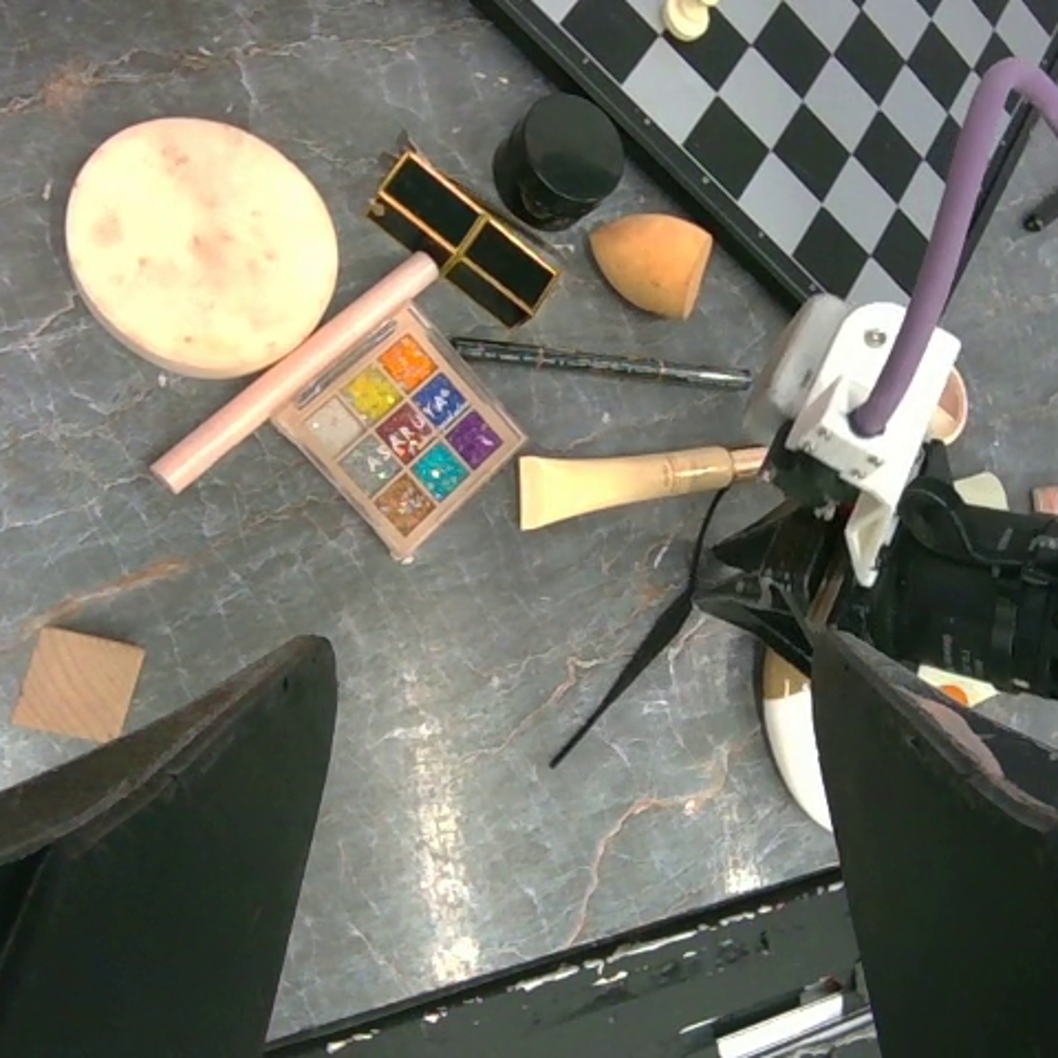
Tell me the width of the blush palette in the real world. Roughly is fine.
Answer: Approximately 7 centimeters.
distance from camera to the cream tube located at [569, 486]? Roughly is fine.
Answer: Estimated at 38 centimeters.
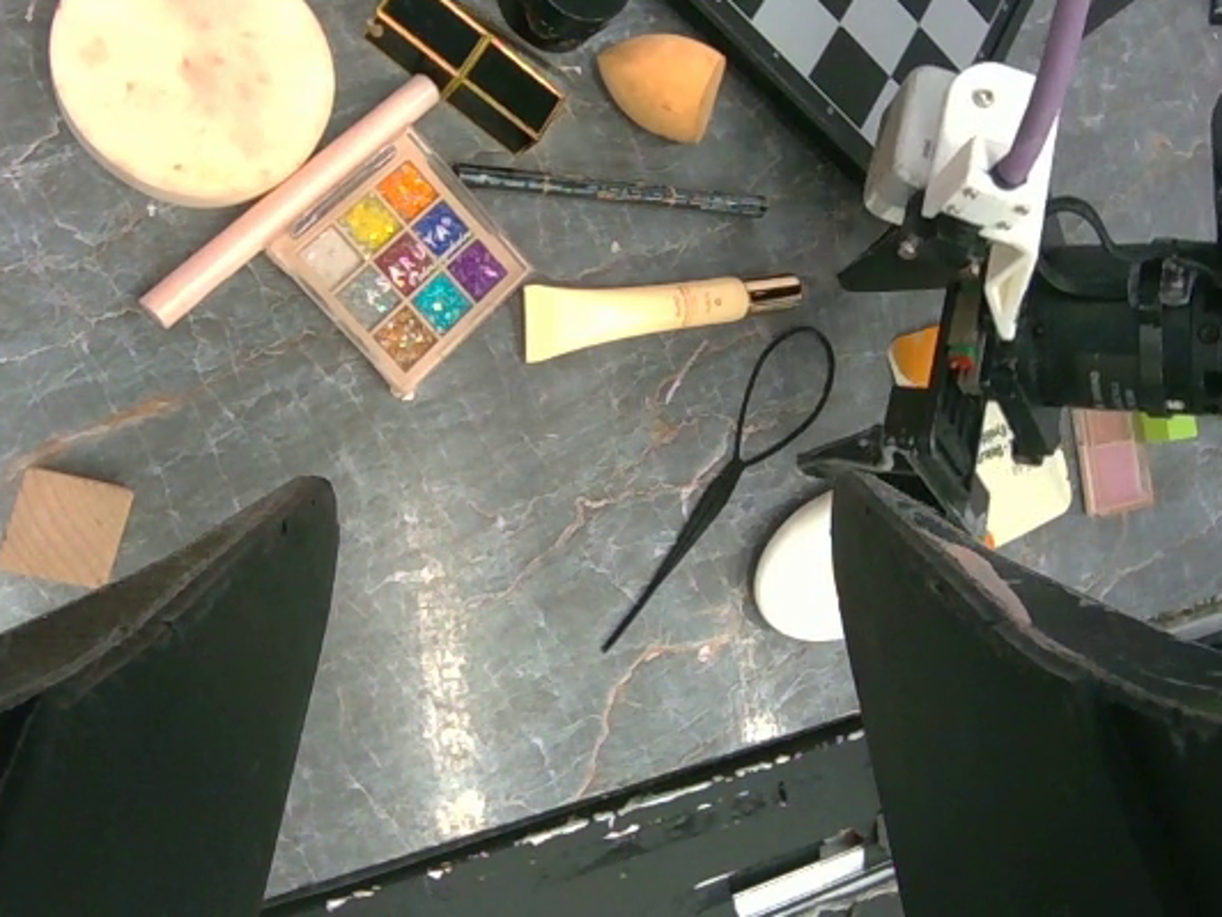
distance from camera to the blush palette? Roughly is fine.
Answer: Estimated at 36 centimeters.
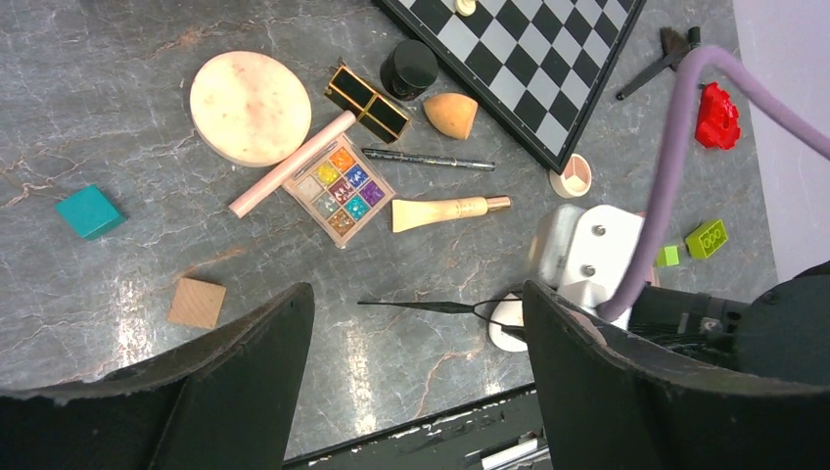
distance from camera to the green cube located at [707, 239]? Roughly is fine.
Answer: Estimated at 58 centimeters.
